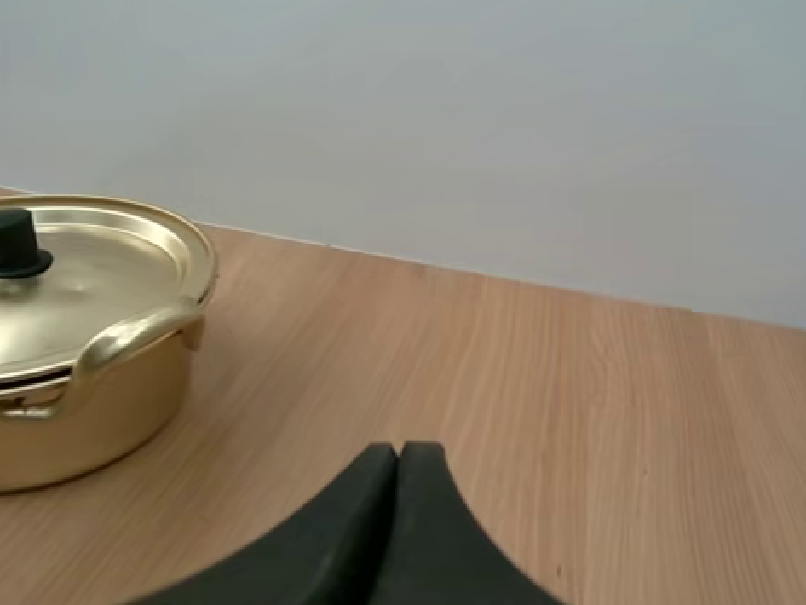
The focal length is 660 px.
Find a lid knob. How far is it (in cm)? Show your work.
Location: (5, 229)
Endpoints: (5, 208), (20, 278)
Span in the image = √((20 - 5)² + (278 - 208)²) = 72 px
Actual span ≈ 3.1 cm
Distance from the camera = focal length · actual span / span in the image = 660 · 3.1 / 72 = 28.4 cm
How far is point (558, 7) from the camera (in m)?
0.408
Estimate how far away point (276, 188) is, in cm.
49.9
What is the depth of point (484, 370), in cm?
40.0
